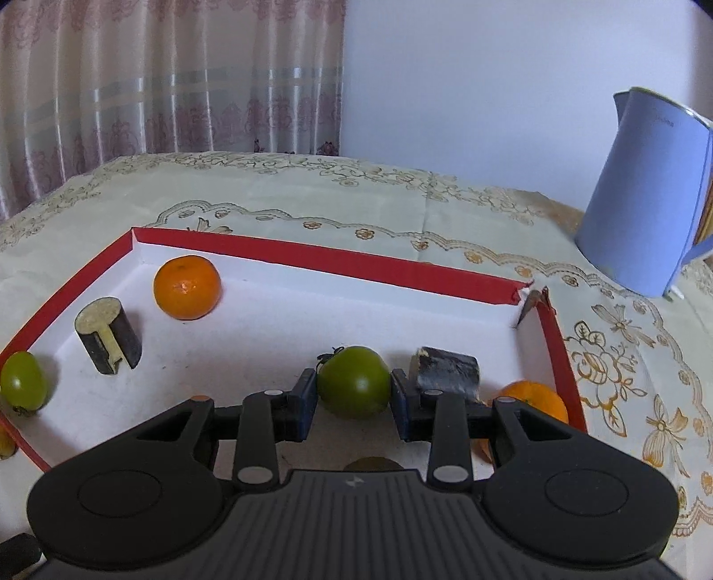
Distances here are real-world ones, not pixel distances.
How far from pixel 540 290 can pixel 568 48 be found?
35.53 inches

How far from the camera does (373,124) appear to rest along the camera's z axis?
1087mm

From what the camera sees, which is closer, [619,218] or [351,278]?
[351,278]

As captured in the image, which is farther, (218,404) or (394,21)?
(394,21)

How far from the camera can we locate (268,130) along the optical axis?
39.95 inches

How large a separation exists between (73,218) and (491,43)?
1077 mm

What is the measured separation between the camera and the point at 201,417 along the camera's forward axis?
0.076 metres

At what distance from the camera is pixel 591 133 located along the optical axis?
2.229 feet

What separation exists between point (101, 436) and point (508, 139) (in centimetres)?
108.0

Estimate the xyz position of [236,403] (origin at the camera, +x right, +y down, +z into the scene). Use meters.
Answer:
(-0.061, 0.056, 0.160)

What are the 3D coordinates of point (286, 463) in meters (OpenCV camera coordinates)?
(-0.031, 0.077, 0.139)

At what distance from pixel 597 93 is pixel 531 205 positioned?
1.966 feet

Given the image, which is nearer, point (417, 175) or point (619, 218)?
point (619, 218)

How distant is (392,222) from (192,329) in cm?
22.7

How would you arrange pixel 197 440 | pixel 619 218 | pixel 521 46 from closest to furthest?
pixel 197 440, pixel 619 218, pixel 521 46

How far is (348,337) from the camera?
203mm

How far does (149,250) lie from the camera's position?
0.796 ft

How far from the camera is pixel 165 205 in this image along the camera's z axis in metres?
0.356

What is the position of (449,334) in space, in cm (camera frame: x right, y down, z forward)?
(6.2, 2.4, 20.9)

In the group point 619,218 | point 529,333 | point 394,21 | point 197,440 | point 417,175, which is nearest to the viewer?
point 197,440

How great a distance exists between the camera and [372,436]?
0.504 feet

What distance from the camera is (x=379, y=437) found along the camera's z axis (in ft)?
0.503

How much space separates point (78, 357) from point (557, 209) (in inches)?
24.09
